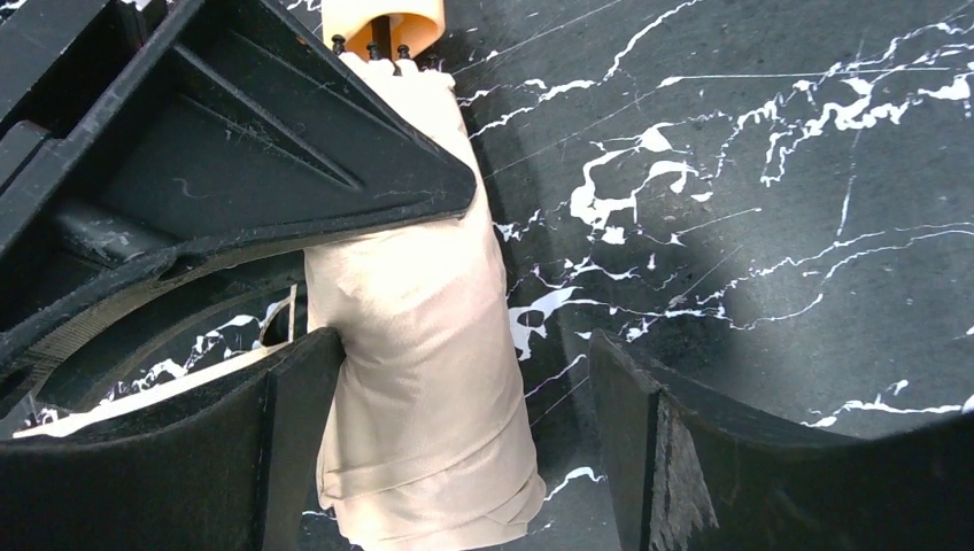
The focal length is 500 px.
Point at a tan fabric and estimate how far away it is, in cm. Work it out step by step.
Location: (431, 484)
Edge pixels: (338, 387), (515, 355)
Apparent span = √((515 - 338)² + (387 - 355)²) = 180 px
Physical span ≈ 5.3 cm
Distance = focal length · physical span / apparent span = 500 · 5.3 / 180 = 14.7 cm
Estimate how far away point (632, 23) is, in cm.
16.6
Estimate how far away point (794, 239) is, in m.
0.155
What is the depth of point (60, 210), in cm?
8.8
